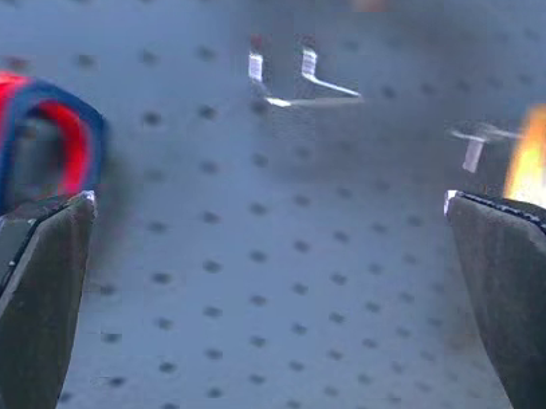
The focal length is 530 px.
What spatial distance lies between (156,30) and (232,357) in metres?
0.188

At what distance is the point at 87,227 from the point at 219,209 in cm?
16.6

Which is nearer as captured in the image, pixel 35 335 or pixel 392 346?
pixel 35 335

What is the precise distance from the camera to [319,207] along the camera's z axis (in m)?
0.301

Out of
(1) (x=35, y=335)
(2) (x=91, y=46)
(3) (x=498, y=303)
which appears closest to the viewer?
(1) (x=35, y=335)

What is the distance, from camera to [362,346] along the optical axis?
0.358 meters

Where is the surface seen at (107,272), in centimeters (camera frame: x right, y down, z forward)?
(-8.0, 3.3, 25.4)

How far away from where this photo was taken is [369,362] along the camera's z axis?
0.366m

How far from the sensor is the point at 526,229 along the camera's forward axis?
0.282ft

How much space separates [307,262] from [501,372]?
21.8 cm

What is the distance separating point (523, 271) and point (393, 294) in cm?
27.4

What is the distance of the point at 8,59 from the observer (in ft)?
0.658

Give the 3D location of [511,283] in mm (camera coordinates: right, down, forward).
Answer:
(38, 13, 90)

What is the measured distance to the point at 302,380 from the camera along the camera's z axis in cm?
34.4

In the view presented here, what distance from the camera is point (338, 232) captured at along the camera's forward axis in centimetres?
31.4

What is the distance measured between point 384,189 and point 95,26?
18.6 centimetres

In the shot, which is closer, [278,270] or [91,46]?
[91,46]

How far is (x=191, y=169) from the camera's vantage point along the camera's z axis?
25.4 centimetres

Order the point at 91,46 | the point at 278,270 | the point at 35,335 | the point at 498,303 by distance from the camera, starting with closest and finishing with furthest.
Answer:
the point at 35,335 → the point at 498,303 → the point at 91,46 → the point at 278,270

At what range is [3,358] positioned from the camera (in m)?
0.064

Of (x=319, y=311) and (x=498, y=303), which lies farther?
(x=319, y=311)

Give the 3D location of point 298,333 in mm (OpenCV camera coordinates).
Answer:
(15, 77, 328)

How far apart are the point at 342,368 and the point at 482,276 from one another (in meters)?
0.273
